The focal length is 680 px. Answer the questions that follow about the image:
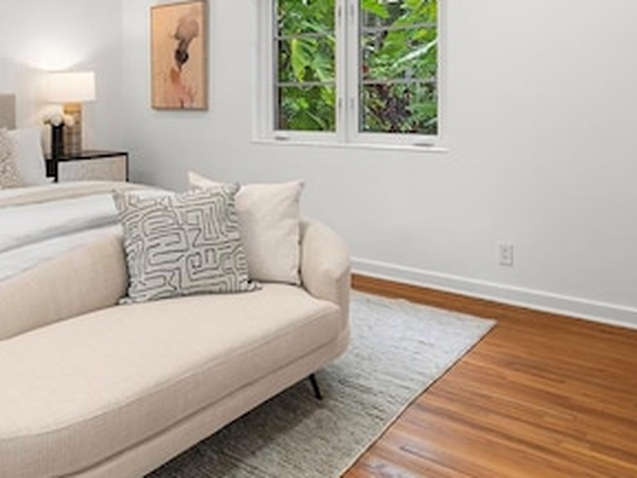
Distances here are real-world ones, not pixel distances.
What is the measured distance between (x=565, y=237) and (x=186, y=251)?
2.28 m

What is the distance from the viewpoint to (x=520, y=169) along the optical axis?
3.94 metres

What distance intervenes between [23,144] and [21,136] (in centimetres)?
6

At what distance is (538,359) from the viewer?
129 inches

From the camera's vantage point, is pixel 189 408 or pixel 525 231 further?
pixel 525 231

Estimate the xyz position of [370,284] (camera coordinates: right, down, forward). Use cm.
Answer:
(29, 27, 435)

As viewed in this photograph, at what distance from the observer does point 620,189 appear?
12.1ft

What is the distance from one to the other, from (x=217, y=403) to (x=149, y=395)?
329mm

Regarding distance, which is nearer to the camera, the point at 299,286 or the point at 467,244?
the point at 299,286

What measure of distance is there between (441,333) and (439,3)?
6.40ft

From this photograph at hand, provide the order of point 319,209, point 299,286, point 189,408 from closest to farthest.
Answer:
point 189,408 < point 299,286 < point 319,209

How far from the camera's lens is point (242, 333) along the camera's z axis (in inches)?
81.5

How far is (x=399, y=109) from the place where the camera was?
4438mm

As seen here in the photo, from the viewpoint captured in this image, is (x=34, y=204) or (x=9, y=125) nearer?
(x=34, y=204)

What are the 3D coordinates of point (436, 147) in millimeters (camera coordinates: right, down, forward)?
(665, -552, 4218)

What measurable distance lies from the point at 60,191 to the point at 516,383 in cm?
218

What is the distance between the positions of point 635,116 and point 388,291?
5.07ft

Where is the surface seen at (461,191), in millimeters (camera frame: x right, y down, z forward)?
(782, -282, 4137)

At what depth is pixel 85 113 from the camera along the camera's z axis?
16.9 ft

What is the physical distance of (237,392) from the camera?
2.05 m

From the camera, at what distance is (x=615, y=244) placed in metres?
3.75

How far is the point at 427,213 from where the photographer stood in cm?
427

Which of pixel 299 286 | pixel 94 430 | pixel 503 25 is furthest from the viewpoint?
pixel 503 25
